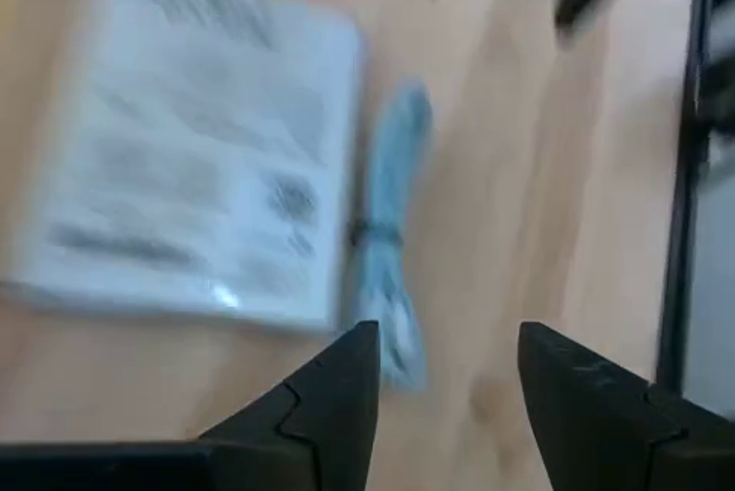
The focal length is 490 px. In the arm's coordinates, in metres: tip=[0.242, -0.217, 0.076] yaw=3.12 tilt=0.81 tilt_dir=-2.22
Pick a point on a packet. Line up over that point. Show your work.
Packet: at (192, 147)
Spot straight below the gripper: (331, 359)
Error right in the picture ≈ -0.052 m
Error up in the picture ≈ 0.060 m
Picture right, in the arm's axes = (cos(yaw), sin(yaw)) = (cos(3.12), sin(3.12)) = (-1.000, 0.022)
Picture up, in the arm's axes = (-sin(yaw), cos(yaw)) = (-0.022, -1.000)
Move = error right × picture right + error up × picture up = -0.052 × (-1.000, 0.022) + 0.060 × (-0.022, -1.000) = (0.051, -0.061) m
New position = tip + move = (0.242, -0.217) + (0.051, -0.061) = (0.293, -0.278) m
Distance to move = √(0.051² + (-0.061)²) = 0.080 m
Lined up already (within 0.02 m)? 0.080 ≥ 0.02, so no
